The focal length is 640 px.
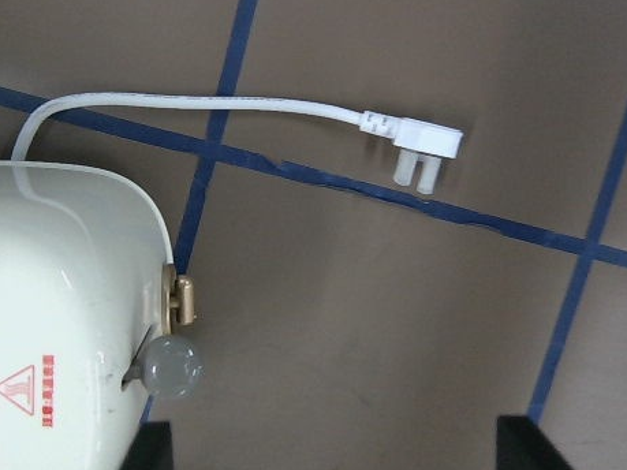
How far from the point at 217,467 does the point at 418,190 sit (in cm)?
20.6

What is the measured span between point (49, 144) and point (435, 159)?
215 millimetres

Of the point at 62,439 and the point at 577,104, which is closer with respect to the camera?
the point at 62,439

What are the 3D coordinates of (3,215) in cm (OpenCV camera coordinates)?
(-10.4, -0.7, 20.9)

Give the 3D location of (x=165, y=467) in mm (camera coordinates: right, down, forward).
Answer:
(-32, 51, 139)

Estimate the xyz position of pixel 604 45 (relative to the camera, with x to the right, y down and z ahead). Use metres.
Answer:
(0.169, -0.110, 0.372)

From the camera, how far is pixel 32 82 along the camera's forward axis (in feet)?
1.12

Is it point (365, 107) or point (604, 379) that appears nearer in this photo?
point (365, 107)

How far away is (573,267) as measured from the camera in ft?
1.29

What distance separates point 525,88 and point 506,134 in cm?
2.9

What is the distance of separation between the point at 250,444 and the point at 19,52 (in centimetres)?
26.4

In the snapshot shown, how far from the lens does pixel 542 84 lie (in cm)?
37.2

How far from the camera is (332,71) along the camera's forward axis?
359 millimetres

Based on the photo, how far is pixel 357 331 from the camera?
1.266ft

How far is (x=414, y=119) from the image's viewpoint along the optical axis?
36.7cm

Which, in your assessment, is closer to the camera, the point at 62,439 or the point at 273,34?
the point at 62,439

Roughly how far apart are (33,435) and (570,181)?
0.32 meters

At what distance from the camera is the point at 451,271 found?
1.267ft

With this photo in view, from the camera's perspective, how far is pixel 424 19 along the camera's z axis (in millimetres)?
359

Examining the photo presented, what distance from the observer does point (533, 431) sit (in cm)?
14.2

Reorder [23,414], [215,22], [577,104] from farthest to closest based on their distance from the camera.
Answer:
1. [577,104]
2. [215,22]
3. [23,414]

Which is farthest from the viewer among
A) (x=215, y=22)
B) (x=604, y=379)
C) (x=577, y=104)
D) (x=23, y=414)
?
(x=604, y=379)

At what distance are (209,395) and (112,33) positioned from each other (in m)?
0.22
